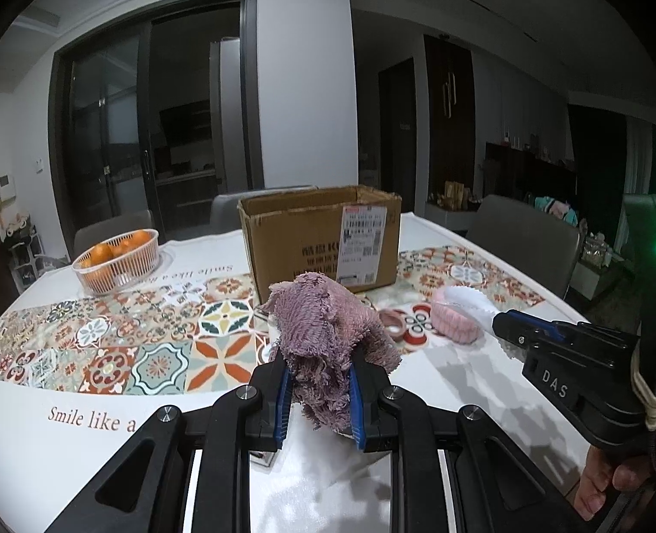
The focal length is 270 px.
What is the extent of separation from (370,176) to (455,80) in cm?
186.4

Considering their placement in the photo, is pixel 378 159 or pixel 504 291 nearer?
pixel 504 291

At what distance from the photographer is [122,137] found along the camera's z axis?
1171mm

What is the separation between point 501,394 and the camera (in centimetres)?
22.6

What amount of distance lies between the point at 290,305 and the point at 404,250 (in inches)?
20.61

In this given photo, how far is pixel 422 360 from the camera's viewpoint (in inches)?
11.48

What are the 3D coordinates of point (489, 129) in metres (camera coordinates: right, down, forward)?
(1.925, -1.633, 2.411)

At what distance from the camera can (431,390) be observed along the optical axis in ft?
0.816

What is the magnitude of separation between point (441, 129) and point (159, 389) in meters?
2.954

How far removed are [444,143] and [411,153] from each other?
0.466m

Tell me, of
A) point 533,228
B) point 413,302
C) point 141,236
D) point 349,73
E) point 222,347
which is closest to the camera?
point 222,347

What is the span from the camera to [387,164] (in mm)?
3441

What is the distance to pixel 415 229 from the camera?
729 mm

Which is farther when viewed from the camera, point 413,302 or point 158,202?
point 158,202

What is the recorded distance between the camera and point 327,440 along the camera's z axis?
0.204 meters

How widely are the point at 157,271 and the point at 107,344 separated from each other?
0.881 ft

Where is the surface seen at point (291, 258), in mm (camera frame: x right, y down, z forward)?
(-49, -11, 357)

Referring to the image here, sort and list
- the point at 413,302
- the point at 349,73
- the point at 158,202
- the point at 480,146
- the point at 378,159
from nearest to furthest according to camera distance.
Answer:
the point at 413,302 → the point at 349,73 → the point at 158,202 → the point at 480,146 → the point at 378,159

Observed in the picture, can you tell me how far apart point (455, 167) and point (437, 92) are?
33.27 inches

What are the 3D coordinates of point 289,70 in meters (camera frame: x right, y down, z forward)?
(-0.210, -1.142, 1.220)

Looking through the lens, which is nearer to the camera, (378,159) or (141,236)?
(141,236)

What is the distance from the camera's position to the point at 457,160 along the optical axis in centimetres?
249.8

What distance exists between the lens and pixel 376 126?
11.082ft
